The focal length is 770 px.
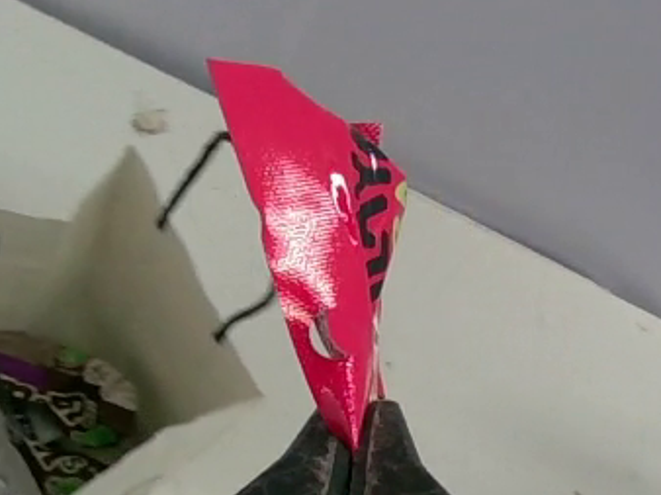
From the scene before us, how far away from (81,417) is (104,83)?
0.293 metres

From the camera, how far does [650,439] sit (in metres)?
0.698

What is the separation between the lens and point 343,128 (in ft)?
0.441

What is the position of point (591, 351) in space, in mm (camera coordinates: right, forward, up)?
(251, 715, -99)

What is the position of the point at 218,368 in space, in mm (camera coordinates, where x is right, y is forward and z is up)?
(-49, 341, -54)

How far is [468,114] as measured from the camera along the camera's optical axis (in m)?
0.624

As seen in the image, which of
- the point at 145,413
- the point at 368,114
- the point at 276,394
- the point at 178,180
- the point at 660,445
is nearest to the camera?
the point at 145,413

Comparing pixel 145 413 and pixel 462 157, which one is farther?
pixel 462 157

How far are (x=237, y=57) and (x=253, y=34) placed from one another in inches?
1.23

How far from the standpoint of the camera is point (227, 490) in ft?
1.705

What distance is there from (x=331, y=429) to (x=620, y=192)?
59.4cm

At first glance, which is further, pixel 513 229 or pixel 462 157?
pixel 513 229

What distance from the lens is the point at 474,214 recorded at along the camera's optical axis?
726 millimetres

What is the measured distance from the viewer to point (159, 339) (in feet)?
1.252

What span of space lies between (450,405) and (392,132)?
0.775 feet

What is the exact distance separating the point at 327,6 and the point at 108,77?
18.3 centimetres

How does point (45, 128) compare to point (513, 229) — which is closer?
point (45, 128)

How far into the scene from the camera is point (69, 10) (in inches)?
25.01

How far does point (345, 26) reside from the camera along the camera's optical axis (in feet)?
1.915

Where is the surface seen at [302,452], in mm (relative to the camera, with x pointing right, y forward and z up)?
(-4, 110, -30)

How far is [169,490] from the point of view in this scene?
504 mm

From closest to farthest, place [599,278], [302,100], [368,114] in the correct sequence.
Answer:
1. [302,100]
2. [368,114]
3. [599,278]

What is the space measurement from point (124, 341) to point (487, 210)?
403 millimetres
